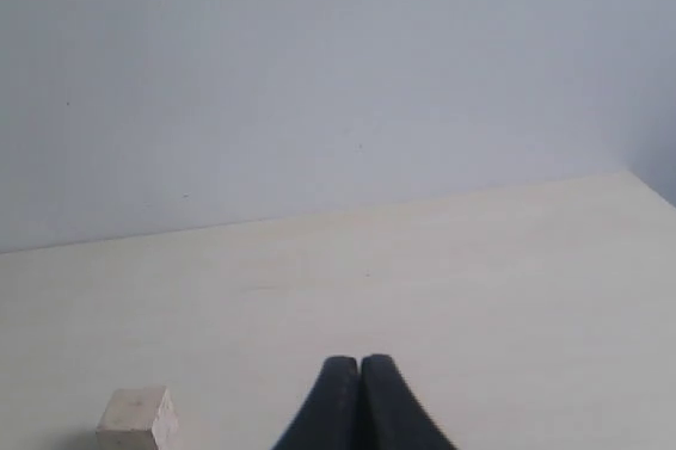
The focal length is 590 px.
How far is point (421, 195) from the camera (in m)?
0.712
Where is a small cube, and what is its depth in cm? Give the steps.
Location: (136, 426)
Edge pixels: (96, 430), (177, 425)
Span in the image = √((177 − 96)² + (430 − 425)²) = 81 px
Physical span ≈ 5.6 cm
Depth = focal length × physical span ÷ span in the image = 590 × 5.6 ÷ 81 = 40.8 cm
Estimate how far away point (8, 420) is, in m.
0.463
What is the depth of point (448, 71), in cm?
63.3
